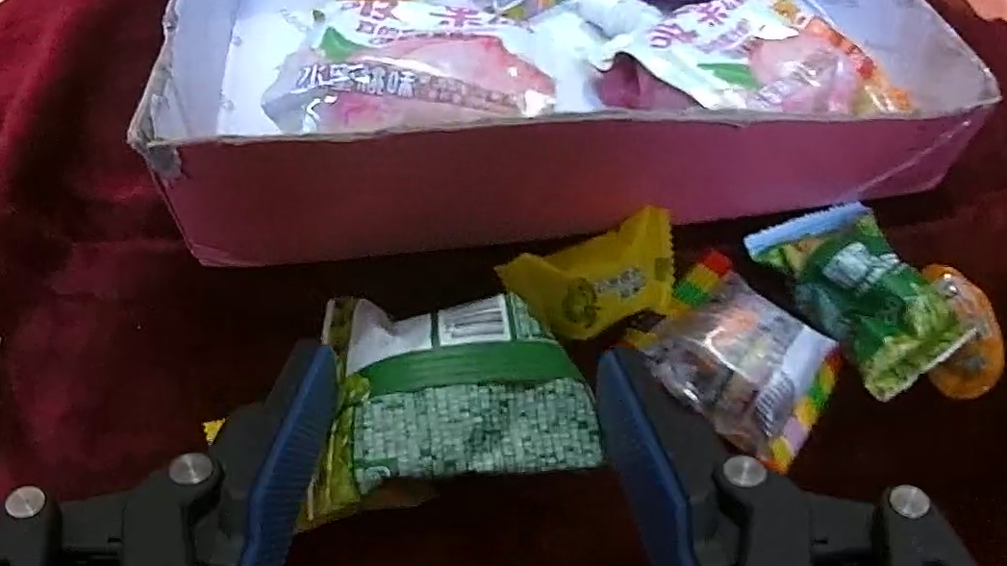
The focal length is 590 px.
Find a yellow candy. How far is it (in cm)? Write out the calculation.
Position in the image: (598, 282)
Opposite edges: (582, 241), (614, 324)
Size in the image = √((614 - 582)² + (324 - 241)²) = 89 px
Real size ≈ 2.3 cm
Distance from the camera = focal length · real size / size in the image = 590 · 2.3 / 89 = 15.2 cm
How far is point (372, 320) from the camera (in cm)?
12.9
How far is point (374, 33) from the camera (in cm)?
14.9
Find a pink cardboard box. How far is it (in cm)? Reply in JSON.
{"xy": [487, 180], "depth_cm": 12.8}
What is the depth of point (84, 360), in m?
0.124
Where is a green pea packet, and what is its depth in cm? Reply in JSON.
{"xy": [867, 305], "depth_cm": 13.6}
